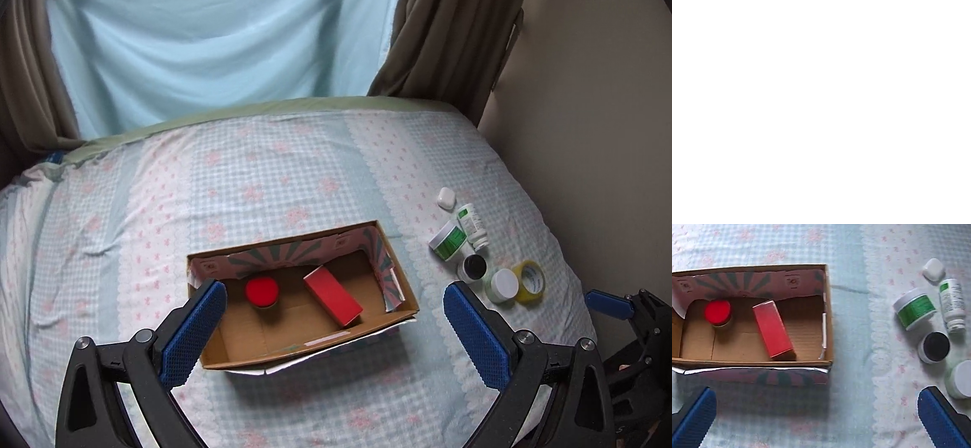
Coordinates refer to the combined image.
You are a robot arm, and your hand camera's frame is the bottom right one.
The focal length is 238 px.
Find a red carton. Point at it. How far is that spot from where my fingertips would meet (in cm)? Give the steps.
Where the fingertips would meet: pixel (817, 387), depth ≈ 12.9 cm
Red carton: pixel (774, 336), depth ≈ 39.9 cm
Ahead = object depth - fingertip depth = 39.9 - 12.9 = 27.0 cm
Right of the fingertips ≈ -7.2 cm
Down from the fingertips ≈ -1.2 cm
Distance = √(ahead² + right² + down²) = √(27.0² + (-7.2)² + (-1.2)²) = 28.0 cm
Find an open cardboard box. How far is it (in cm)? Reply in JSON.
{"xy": [830, 319], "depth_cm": 34.7}
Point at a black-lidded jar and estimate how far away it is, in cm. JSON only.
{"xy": [934, 347], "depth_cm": 38.0}
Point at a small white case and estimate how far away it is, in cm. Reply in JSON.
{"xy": [932, 269], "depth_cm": 47.0}
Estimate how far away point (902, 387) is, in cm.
39.6
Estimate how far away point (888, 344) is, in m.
0.43
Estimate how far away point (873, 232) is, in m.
0.53
